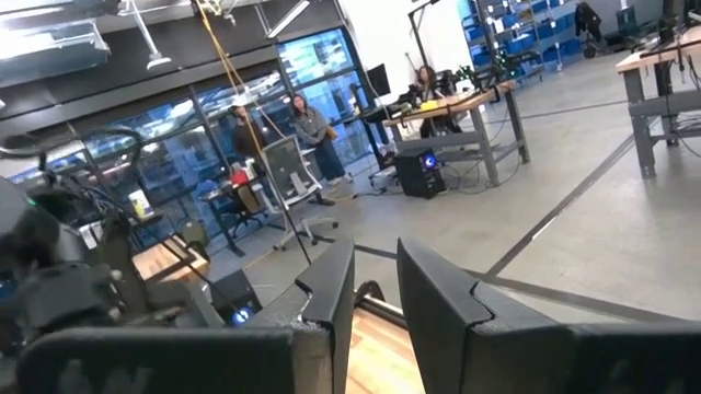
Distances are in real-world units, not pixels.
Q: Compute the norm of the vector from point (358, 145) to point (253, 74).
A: 175.3 centimetres
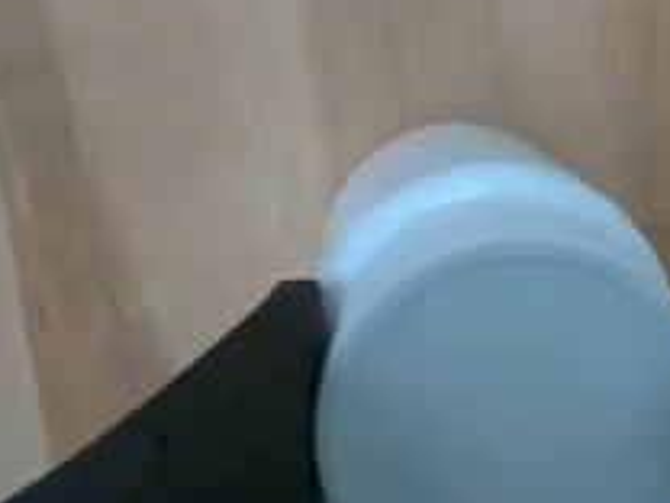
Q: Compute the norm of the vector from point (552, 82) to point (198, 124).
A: 5.8 centimetres
